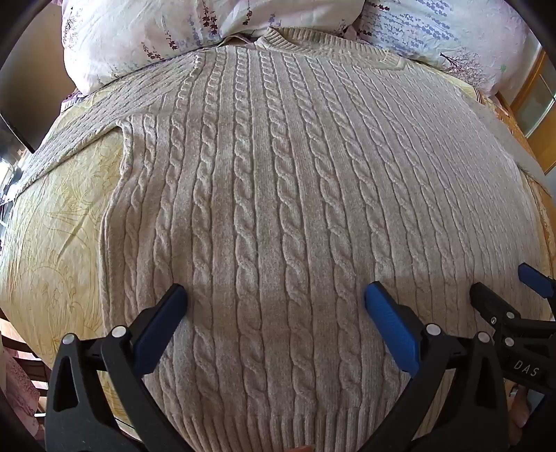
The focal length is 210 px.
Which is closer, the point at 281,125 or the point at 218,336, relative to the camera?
the point at 218,336

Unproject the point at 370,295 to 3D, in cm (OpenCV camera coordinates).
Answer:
(5.1, 3.7, 10.4)

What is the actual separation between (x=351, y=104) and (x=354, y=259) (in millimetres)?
153

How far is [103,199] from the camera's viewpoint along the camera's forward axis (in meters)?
0.143

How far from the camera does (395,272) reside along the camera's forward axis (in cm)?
11.6

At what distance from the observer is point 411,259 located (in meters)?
0.119

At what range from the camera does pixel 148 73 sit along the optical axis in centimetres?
21.5

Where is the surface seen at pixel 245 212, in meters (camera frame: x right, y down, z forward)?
(-0.019, -0.010, 0.131)

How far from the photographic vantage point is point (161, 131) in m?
0.156

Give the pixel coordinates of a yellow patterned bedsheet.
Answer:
(52, 236)

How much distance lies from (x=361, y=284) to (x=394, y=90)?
0.240m

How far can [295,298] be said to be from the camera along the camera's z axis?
0.111 m

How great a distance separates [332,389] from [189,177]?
0.540 feet

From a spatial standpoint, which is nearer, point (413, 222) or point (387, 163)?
point (413, 222)

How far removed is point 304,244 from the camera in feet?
0.404

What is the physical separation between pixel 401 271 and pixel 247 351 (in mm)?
103

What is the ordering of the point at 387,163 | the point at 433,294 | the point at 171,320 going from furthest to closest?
the point at 387,163 → the point at 433,294 → the point at 171,320

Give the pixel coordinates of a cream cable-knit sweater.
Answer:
[278, 181]

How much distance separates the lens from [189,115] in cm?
16.3
